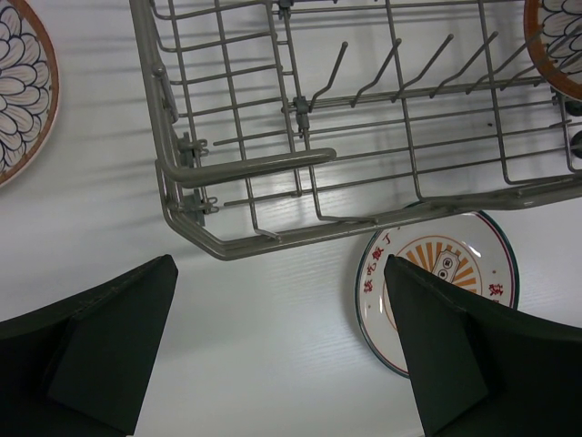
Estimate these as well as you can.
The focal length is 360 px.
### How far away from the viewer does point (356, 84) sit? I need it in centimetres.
36.7 centimetres

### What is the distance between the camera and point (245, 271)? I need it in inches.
14.0 inches

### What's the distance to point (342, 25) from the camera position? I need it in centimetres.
36.3 centimetres

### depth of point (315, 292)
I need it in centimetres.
36.9 centimetres

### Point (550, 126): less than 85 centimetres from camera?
yes

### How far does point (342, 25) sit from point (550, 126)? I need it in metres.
0.272 metres

